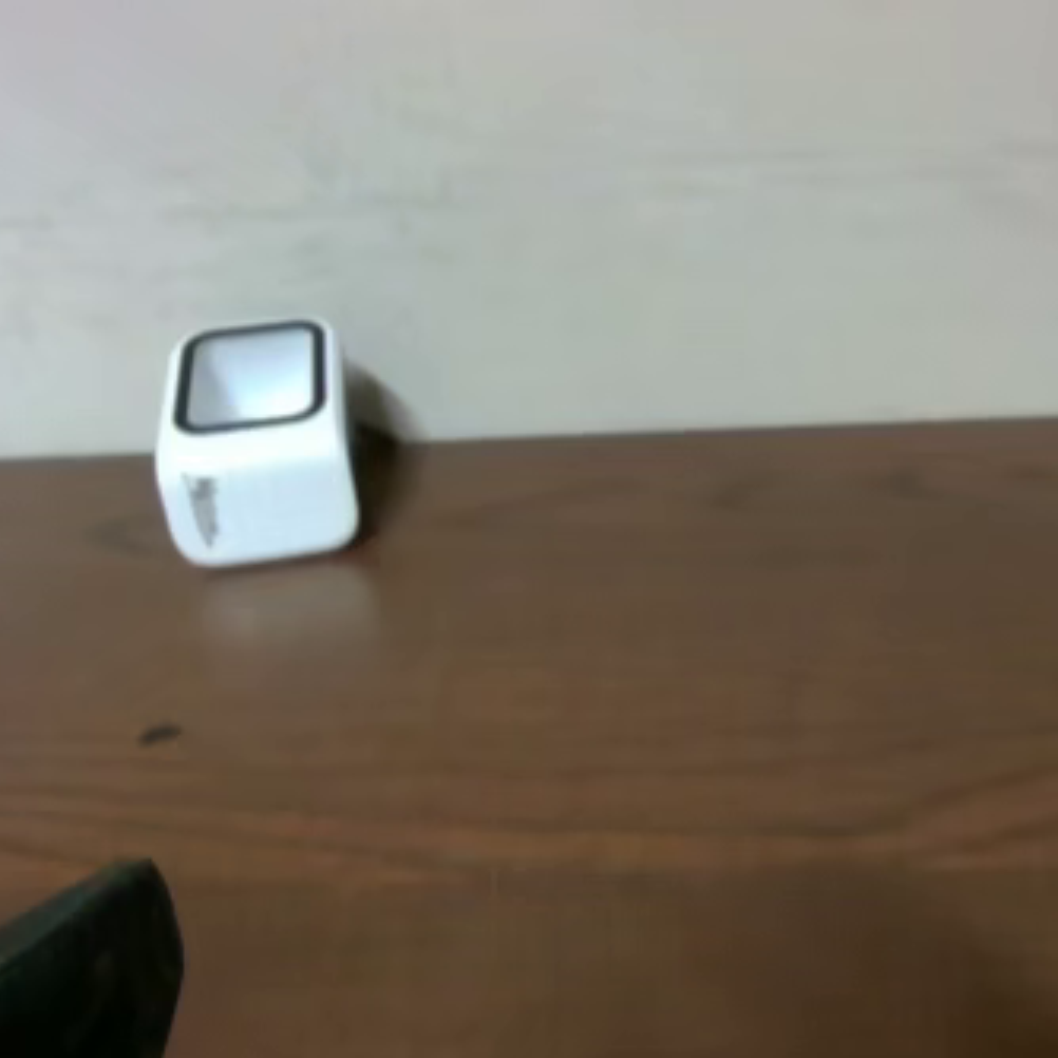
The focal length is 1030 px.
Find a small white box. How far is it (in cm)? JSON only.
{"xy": [251, 438], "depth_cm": 46.9}
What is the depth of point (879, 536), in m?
0.488
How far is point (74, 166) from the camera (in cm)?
53.9
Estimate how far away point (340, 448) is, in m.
0.474
